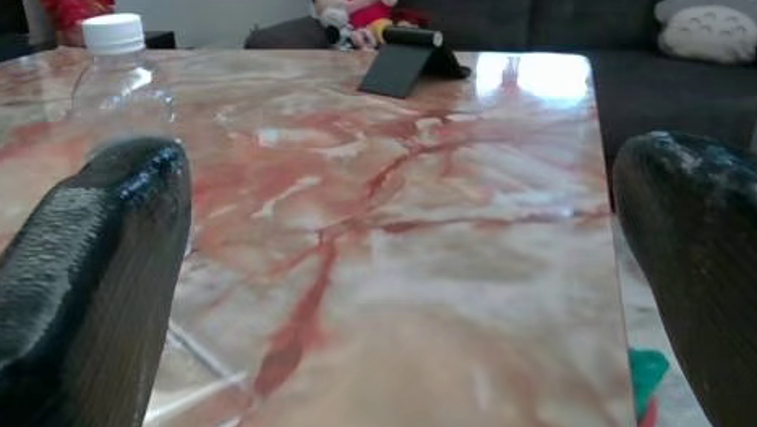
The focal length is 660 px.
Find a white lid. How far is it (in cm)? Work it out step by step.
Pixel: (114, 33)
Edge pixels: (85, 38), (141, 30)
Apparent span = √((141 - 85)² + (38 - 30)²) = 57 px
True span ≈ 2.7 cm
Depth = focal length · true span / apparent span = 660 · 2.7 / 57 = 31.3 cm
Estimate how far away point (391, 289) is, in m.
0.330
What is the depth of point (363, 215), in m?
0.412
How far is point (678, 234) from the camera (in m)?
0.083
